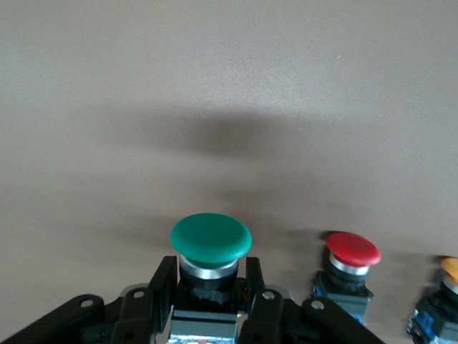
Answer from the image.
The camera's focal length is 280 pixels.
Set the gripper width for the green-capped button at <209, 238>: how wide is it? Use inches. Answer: approx. 1.5 inches
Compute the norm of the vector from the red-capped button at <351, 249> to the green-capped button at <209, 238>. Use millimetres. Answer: approx. 126 millimetres
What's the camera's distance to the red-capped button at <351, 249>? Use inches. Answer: approx. 8.0 inches
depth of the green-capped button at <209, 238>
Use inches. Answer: approx. 5.1 inches
